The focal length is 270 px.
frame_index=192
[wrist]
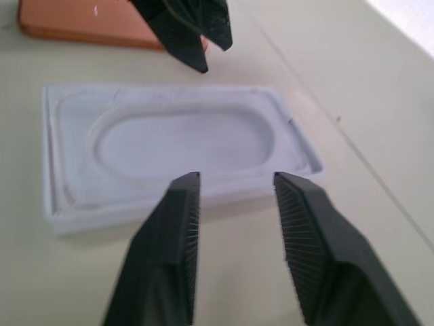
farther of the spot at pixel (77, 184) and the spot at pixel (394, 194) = spot at pixel (394, 194)
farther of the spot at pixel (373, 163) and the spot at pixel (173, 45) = spot at pixel (373, 163)
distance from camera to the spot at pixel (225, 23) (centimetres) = 14
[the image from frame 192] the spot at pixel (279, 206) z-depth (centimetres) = 9
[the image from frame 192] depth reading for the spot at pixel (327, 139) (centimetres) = 26
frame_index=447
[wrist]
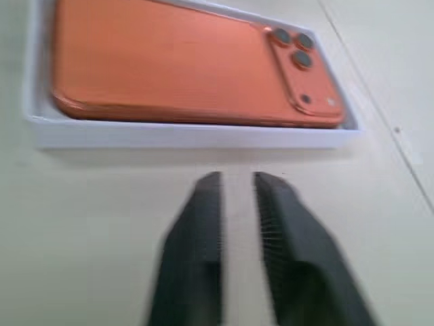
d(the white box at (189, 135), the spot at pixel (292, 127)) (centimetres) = 7
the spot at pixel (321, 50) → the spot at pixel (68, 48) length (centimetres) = 18
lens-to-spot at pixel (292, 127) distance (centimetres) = 17
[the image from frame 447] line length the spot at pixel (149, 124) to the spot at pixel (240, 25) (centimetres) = 11
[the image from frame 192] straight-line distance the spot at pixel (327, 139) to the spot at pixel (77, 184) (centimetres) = 22
